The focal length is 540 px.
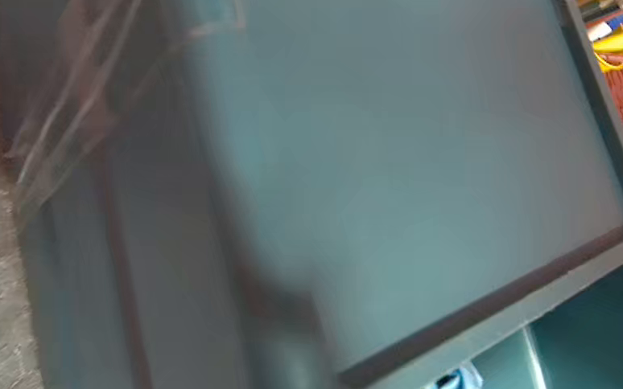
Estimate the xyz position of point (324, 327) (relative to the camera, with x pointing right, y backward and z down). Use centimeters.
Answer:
(0.2, -12.0, 2.6)

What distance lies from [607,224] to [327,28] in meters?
0.133

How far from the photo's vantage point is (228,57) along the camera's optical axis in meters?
0.117

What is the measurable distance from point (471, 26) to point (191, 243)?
12.0 centimetres

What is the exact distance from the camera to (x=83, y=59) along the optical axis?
16.6cm

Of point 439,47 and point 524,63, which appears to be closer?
point 439,47

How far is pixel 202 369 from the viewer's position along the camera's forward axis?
0.422ft

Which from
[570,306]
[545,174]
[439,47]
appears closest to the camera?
[439,47]

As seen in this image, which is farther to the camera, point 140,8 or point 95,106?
point 95,106

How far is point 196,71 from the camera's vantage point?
11.6 cm

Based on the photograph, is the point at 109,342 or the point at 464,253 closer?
the point at 464,253

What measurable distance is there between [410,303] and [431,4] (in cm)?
9.0

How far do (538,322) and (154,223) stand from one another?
204 mm

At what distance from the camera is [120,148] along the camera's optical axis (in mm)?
152

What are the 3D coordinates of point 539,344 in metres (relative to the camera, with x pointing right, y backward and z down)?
(0.107, -0.275, 0.065)

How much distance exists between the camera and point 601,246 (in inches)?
7.75

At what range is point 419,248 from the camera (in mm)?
144

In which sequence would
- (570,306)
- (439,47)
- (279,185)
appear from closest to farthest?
(279,185) → (439,47) → (570,306)

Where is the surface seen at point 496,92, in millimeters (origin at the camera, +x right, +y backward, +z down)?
(61, -184, -33)

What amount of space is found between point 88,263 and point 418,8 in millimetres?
137

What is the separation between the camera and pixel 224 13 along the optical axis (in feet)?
0.389

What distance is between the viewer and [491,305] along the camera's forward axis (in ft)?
0.506
